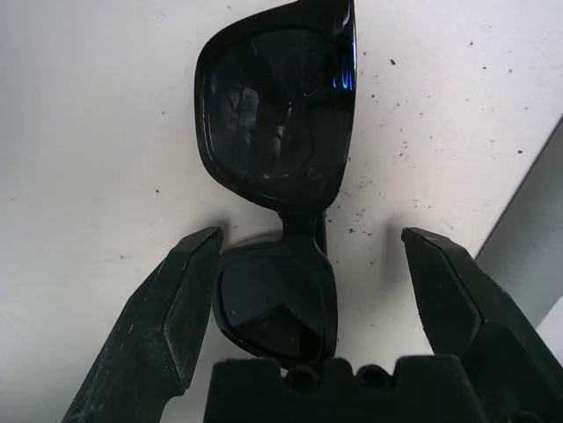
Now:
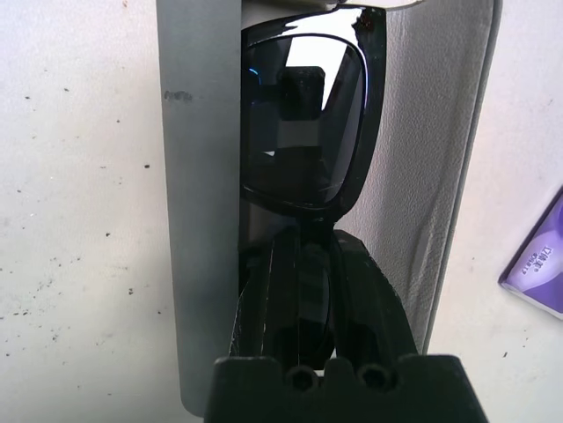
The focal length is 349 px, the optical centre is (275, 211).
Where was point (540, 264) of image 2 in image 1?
out of view
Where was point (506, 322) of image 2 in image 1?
out of view
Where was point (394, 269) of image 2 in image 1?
out of view
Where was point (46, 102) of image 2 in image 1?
[491, 77]
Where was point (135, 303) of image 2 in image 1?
hidden
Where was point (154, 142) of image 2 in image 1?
[537, 134]
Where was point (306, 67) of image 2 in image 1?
out of view
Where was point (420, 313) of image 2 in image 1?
out of view
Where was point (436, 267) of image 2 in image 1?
out of view
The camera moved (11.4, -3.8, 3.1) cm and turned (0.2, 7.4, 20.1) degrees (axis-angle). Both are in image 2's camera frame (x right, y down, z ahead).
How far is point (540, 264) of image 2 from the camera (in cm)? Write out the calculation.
Same point in image 1: out of view, so can't triangulate
Depth by eye ≈ 18.2 cm
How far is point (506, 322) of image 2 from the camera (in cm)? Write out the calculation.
Same point in image 1: out of view, so can't triangulate
Depth by eye ≈ 22.0 cm
